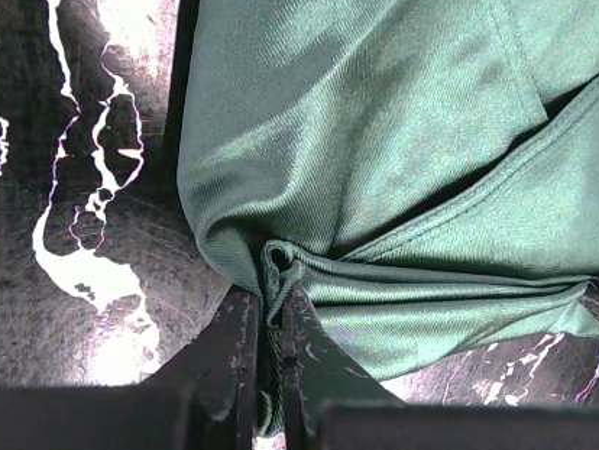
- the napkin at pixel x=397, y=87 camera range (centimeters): 15
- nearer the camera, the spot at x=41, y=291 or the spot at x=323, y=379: spot at x=323, y=379
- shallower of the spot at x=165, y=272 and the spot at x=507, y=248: spot at x=165, y=272
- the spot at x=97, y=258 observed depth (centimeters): 14
